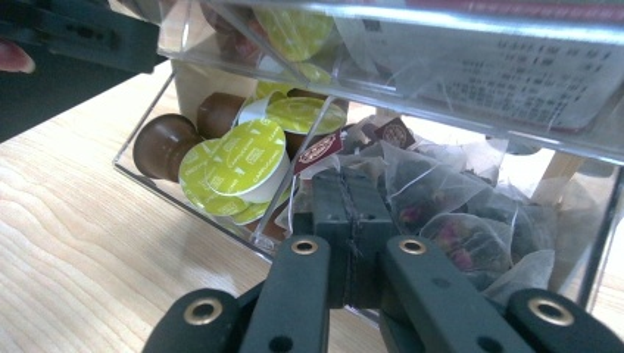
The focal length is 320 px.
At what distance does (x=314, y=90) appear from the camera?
16.4 cm

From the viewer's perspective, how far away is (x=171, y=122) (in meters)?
0.229

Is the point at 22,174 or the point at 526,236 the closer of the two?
the point at 526,236

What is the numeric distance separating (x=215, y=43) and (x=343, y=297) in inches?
7.16

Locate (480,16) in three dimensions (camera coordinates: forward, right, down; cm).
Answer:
(8.3, 4.4, -4.2)

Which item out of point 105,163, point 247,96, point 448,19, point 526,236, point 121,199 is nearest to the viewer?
point 448,19

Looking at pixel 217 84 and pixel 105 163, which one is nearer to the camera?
pixel 217 84

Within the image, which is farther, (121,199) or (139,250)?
(121,199)

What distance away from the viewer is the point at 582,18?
73mm

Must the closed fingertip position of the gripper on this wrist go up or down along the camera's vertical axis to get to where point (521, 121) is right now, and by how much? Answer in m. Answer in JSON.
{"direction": "up", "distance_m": 0.026}

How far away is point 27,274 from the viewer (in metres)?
0.253

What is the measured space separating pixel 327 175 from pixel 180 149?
144 millimetres

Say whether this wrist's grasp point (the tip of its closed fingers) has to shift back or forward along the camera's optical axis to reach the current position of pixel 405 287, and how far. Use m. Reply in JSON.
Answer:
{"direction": "back", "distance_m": 0.053}

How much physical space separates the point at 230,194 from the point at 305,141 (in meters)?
0.050

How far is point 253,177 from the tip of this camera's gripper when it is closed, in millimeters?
73

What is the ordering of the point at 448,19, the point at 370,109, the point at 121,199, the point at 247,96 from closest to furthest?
1. the point at 448,19
2. the point at 370,109
3. the point at 247,96
4. the point at 121,199

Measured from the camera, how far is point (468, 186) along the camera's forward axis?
16.8 cm

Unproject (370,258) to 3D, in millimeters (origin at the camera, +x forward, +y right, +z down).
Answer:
(78, 14, 20)

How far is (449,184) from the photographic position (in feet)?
0.566

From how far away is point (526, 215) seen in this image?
156mm

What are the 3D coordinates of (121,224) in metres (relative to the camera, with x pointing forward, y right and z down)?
(0.283, -0.169, 0.043)

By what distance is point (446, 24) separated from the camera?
90mm

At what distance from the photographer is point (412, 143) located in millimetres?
196

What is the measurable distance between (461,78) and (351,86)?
0.054m

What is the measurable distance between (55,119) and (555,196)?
0.568 metres

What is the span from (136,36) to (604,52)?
0.162 metres

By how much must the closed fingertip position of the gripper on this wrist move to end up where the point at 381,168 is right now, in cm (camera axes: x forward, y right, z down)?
(7.3, 3.2, -1.1)
